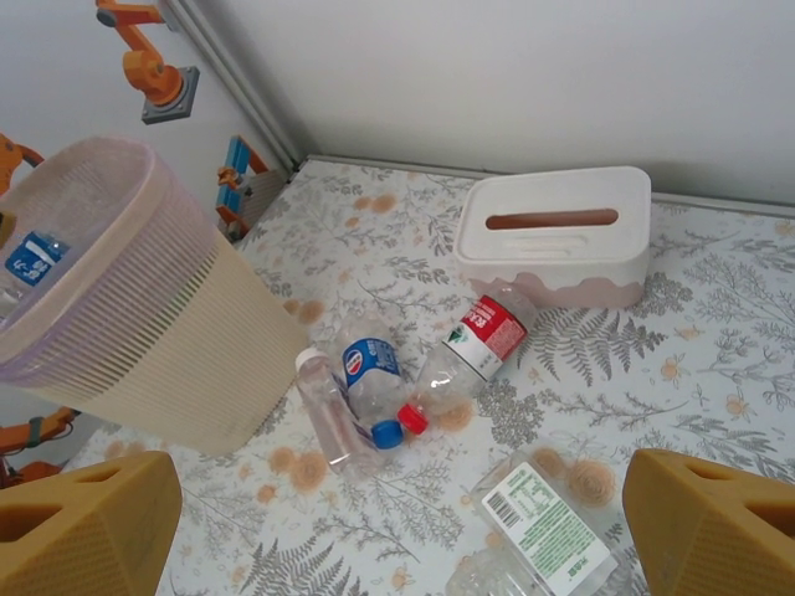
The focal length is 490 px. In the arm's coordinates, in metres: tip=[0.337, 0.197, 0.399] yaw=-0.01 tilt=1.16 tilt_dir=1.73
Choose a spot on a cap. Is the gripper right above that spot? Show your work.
Cap: at (413, 419)
Going straight down, the gripper lands: below the picture
Error right in the picture: about -0.121 m
Error up in the picture: about 0.177 m
Picture right, in the arm's axes = (cos(yaw), sin(yaw)) = (cos(-0.01), sin(-0.01)) = (1.000, -0.010)
Picture up, in the arm's axes = (-sin(yaw), cos(yaw)) = (0.010, 1.000)
Move = error right * picture right + error up * picture up = -0.121 * (1.000, -0.010) + 0.177 * (0.010, 1.000) = (-0.119, 0.178) m
New position = tip + move = (0.337, 0.197) + (-0.119, 0.178) = (0.218, 0.375) m
Length of the move = sqrt((-0.119)^2 + 0.178^2) = 0.214 m
Lined up (within 0.02 m)? 0.214 >= 0.02, so no
